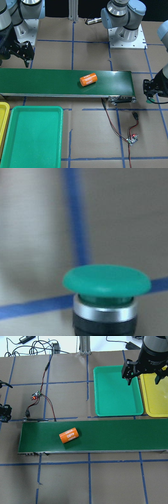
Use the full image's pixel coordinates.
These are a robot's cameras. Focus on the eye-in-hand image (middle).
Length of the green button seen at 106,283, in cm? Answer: 3.7 centimeters.
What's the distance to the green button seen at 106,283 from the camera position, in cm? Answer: 12.2 centimeters.
